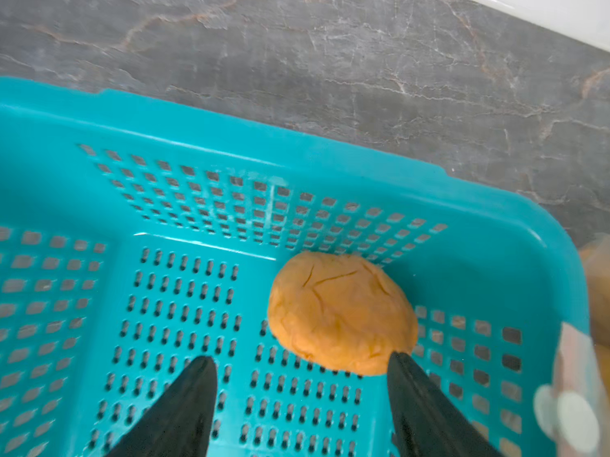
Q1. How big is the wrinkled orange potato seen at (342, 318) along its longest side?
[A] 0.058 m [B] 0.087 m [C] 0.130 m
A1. B

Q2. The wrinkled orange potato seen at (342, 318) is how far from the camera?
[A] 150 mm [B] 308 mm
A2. A

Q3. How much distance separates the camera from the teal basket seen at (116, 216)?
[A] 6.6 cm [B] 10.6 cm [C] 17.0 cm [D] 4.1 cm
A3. C

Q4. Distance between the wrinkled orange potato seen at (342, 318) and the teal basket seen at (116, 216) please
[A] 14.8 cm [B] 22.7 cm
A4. A

